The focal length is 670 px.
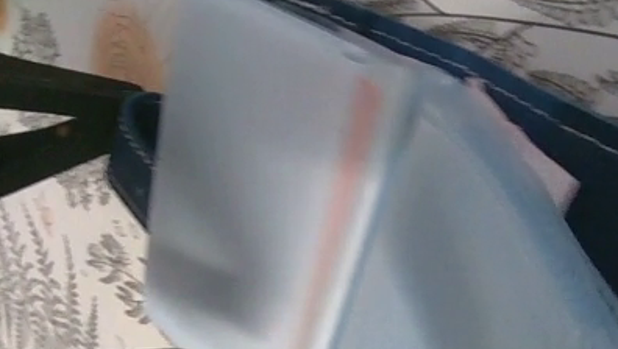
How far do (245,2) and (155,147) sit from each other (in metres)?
0.049

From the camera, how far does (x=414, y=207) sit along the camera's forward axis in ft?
0.349

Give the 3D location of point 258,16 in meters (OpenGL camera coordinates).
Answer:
(-0.010, 0.030, -0.131)

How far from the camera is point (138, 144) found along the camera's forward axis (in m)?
0.170

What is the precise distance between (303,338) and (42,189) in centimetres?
16.7

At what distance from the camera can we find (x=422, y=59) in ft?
0.384

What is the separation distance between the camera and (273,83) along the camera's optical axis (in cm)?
13.0

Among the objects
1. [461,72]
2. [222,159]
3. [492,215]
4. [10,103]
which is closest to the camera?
[492,215]

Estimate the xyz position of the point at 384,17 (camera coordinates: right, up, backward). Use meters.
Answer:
(0.013, 0.028, -0.123)

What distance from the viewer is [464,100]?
0.346 ft

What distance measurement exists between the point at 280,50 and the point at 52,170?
0.098m

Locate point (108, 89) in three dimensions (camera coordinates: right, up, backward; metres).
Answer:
(-0.053, 0.022, -0.177)

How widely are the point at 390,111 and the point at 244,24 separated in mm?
41

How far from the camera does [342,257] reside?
0.403 feet

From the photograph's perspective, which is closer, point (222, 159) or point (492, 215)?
point (492, 215)

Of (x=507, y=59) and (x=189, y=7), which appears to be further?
(x=189, y=7)

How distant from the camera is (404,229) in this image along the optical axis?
0.108 m

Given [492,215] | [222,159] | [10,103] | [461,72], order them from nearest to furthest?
[492,215] < [461,72] < [222,159] < [10,103]

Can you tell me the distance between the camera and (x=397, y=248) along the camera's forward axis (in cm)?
11.0

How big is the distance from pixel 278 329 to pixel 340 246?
0.093 ft

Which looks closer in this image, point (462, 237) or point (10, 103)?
point (462, 237)

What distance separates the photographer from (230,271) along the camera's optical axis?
14.9 centimetres

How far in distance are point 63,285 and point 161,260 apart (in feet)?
0.375
